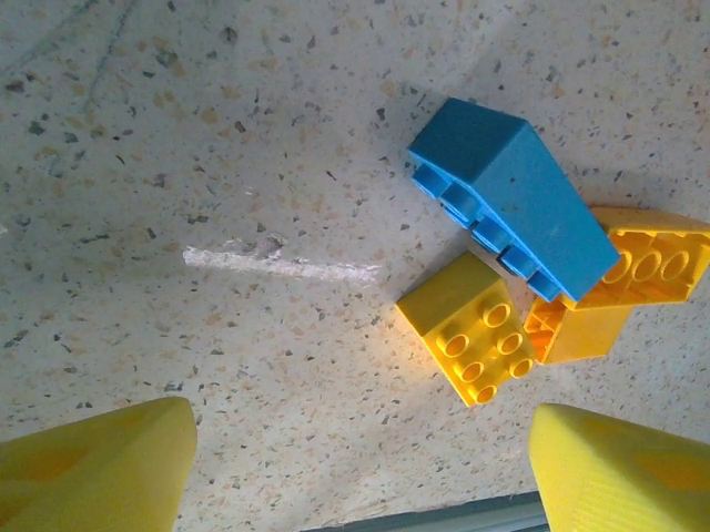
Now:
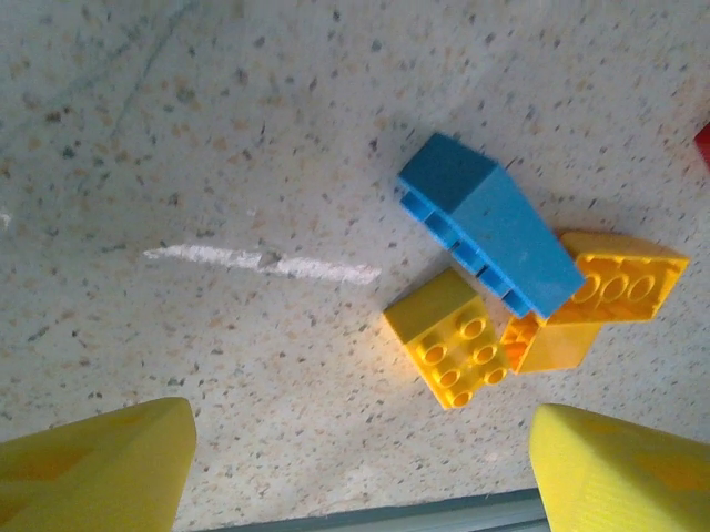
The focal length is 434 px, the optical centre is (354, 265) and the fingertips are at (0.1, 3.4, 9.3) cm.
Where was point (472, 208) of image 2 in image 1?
[497, 175]
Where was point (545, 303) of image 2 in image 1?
[576, 283]
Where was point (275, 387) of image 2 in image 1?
[283, 389]
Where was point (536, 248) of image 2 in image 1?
[566, 221]
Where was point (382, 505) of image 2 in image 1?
[401, 512]
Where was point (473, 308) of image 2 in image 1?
[495, 293]
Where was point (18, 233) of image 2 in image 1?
out of view
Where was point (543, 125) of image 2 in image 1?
[565, 87]
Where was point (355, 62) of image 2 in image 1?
[357, 17]
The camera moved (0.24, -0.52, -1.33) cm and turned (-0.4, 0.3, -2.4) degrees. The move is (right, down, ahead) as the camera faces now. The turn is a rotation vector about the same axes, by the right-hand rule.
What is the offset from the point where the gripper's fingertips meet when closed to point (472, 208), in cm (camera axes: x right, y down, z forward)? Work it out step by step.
Same point in image 1: (497, 175)
Lens distortion: small
Without the rotation = (497, 175) rotated by (0.4, -0.3, 2.4) degrees = (498, 178)
Parallax in y = 178 - 208 = -30 px
Pixels from centre = 178 - 265 = -87 px
Depth = (focal length * move down - pixels from centre * move ahead) / parallax = (434 * (-0.52) - (-87) * (-1.33)) / (-30) = (-225.68 - 115.71) / (-30) = -341.39 / (-30) = 11.4 cm
Right of the camera = (x - centre x) * depth / focal length = (472 - 354) * 11.4 / 434 = 3.1 cm
Down from the camera = (y - centre y) * depth / focal length = (208 - 265) * 11.4 / 434 = -1.5 cm
From the fingertips = (right, down, depth) - fingertips = (3.1, -1.5, 11.4) - (0.1, 3.4, 9.3) = (3.0, -4.9, 2.1) cm
Is that point where the fingertips would close? no
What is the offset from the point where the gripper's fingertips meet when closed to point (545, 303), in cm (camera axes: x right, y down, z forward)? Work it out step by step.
Same point in image 1: (576, 283)
Lens distortion: small
Without the rotation = (576, 283) rotated by (0.4, -0.3, 2.4) degrees = (572, 289)
Parallax in x = 572 - 545 = 27 px
Pixels from centre = 572 - 354 = 218 px
Depth = (focal length * move right - pixels from centre * move ahead) / parallax = (434 * 0.24 - 218 * (-1.33)) / 27 = (104.16 - (-289.94)) / 27 = 394.1 / 27 = 14.6 cm
Right of the camera = (x - centre x) * depth / focal length = (545 - 354) * 14.6 / 434 = 6.4 cm
Down from the camera = (y - centre y) * depth / focal length = (303 - 265) * 14.6 / 434 = 1.3 cm
From the fingertips = (right, down, depth) - fingertips = (6.4, 1.3, 14.6) - (0.1, 3.4, 9.3) = (6.3, -2.1, 5.3) cm
Is that point where the fingertips would close? no
